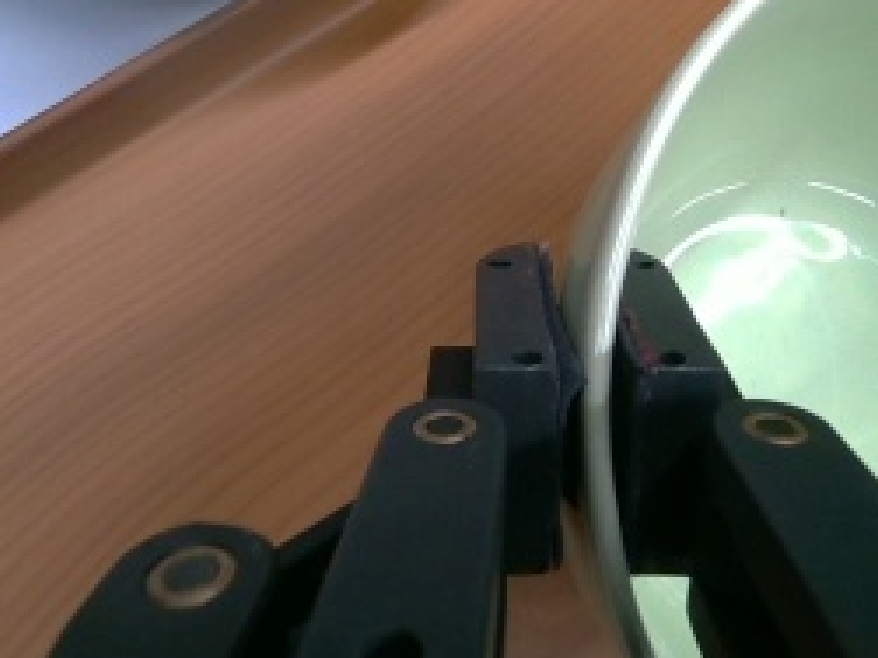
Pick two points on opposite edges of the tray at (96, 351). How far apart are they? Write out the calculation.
Physical span: about 7.6 cm
Edges: (247, 0), (443, 340)
Span in the image = sqrt((443 - 247)^2 + (340 - 0)^2) = 392 px
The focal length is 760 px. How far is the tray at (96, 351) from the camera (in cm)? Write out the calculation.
Depth = focal length * physical span / span in the image = 760 * 7.6 / 392 = 14.7 cm
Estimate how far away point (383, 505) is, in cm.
6.2
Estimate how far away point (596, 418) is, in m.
0.08
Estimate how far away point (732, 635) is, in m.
0.07
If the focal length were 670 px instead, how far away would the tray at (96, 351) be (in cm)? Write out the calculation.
Depth = focal length * physical span / span in the image = 670 * 7.6 / 392 = 13.0 cm
